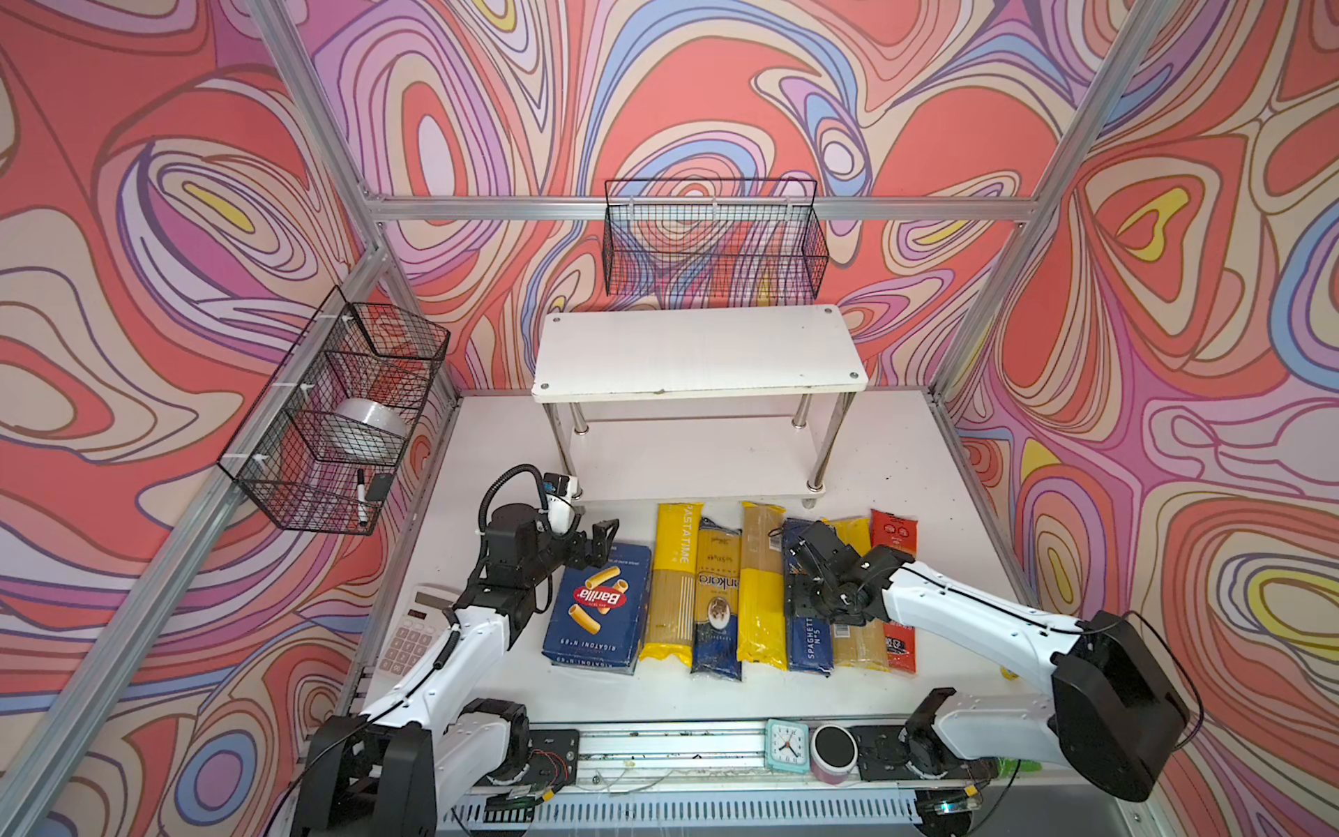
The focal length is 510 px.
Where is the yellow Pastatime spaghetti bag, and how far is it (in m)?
(673, 591), 0.892 m
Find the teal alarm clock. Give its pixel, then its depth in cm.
(787, 741), 74.7 cm
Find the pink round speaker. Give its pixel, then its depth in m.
(833, 749), 0.710 m
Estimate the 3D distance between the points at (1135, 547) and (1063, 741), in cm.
45.1
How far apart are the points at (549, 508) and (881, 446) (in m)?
0.759
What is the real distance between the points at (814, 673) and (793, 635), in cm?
6.3
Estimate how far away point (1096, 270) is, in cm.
81.5
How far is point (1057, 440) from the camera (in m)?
0.897
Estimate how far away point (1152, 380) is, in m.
0.711
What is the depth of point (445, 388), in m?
1.218
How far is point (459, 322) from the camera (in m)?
1.121
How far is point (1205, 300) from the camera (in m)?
0.650
